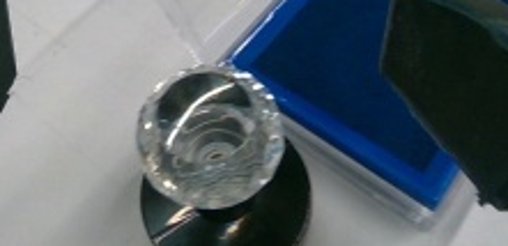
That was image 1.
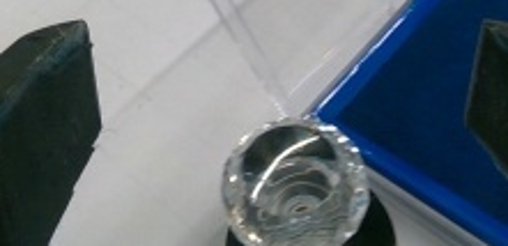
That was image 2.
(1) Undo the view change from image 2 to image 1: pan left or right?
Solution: Left
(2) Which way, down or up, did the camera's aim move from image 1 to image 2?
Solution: Up
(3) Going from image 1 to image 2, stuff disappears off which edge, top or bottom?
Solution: Bottom
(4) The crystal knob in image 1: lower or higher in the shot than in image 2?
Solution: Higher
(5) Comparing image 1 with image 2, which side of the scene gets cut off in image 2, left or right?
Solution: Right
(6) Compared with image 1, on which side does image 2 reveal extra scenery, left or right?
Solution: Left
